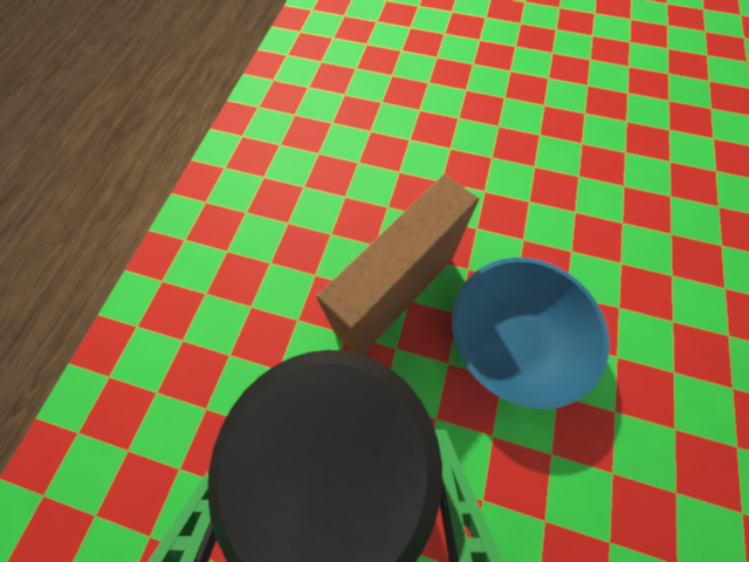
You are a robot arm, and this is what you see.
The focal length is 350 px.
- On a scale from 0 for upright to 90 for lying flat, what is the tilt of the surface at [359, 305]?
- Approx. 90°.
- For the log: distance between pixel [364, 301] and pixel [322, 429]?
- Approx. 3.2 in.
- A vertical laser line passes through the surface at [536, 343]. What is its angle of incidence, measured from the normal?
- Approx. 0°.
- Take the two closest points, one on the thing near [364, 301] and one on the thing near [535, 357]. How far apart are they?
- Approx. 0.7 in.
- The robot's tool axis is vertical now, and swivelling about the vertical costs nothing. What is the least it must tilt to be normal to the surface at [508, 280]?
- Approx. 56°.
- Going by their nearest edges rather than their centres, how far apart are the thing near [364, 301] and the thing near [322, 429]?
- Approx. 0.8 in.
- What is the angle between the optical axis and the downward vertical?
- Approx. 22°.
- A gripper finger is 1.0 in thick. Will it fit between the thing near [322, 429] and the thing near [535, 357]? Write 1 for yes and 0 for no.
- 1
